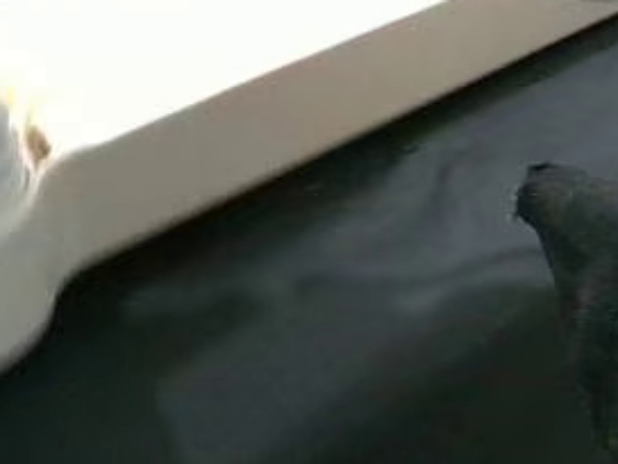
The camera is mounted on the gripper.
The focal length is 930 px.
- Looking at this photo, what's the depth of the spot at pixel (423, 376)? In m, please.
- ~0.217 m
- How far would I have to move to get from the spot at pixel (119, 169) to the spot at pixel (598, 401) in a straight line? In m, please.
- ~0.152 m
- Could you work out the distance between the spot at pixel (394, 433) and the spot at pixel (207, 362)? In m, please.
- ~0.045 m
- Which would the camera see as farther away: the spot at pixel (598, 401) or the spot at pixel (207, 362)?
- The spot at pixel (207, 362)
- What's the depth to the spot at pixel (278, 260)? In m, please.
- ~0.250 m
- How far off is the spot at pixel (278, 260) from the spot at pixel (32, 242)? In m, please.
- ~0.068 m
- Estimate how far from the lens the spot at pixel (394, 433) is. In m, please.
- ~0.207 m
